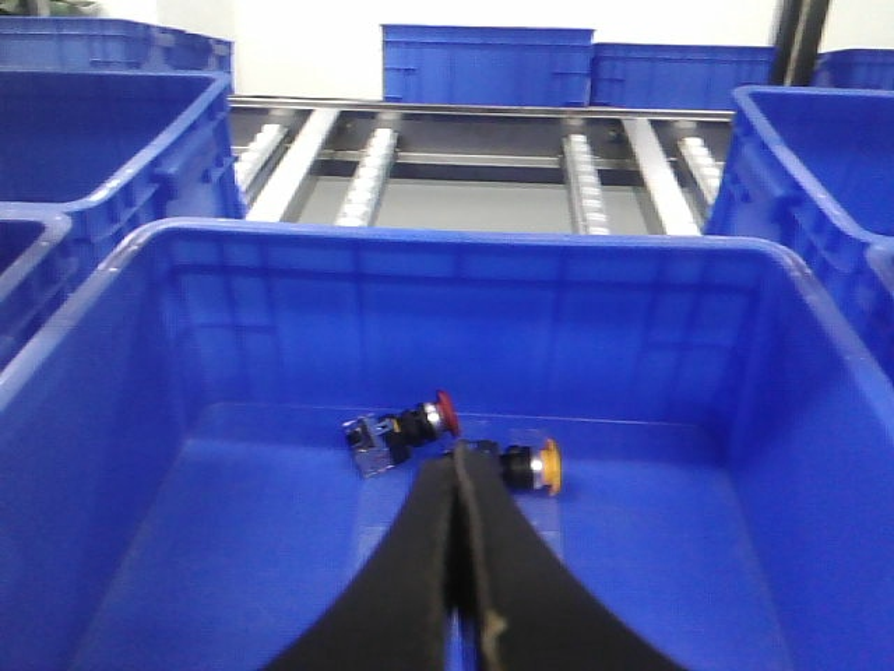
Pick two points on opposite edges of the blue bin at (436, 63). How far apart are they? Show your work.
Actual size ≈ 41.6 cm
Edges: (385, 63), (589, 68)
Size in pixels = √((589 − 385)² + (68 − 63)²) = 204 px
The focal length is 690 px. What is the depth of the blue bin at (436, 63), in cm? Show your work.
Depth = focal length × actual size / size in pixels = 690 × 41.6 / 204 = 140.7 cm
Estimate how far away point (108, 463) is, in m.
0.41
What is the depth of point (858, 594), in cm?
33.0
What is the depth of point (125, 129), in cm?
77.0
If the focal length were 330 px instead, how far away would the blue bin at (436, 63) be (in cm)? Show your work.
Depth = focal length × actual size / size in pixels = 330 × 41.6 / 204 = 67.3 cm
